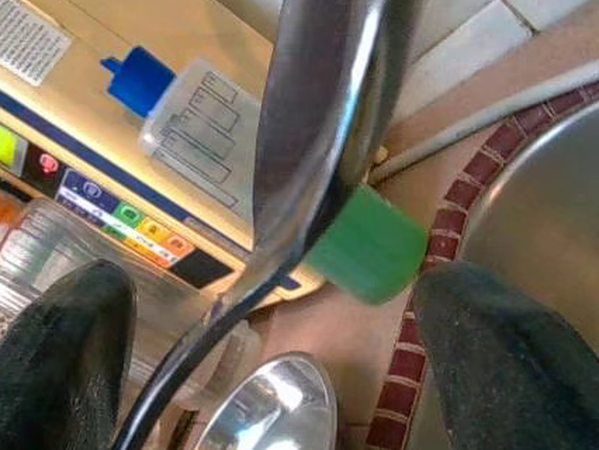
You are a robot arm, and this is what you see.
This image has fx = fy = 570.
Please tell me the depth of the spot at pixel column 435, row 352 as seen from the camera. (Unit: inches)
approx. 3.8 inches
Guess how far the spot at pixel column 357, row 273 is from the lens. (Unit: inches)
approx. 12.9 inches
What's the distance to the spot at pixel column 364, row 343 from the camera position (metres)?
approx. 0.333 metres
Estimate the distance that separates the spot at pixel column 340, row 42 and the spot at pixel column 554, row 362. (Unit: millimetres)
approx. 49 millimetres
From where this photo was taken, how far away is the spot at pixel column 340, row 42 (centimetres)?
approx. 7.9 centimetres
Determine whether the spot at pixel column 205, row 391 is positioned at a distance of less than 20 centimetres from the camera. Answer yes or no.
no
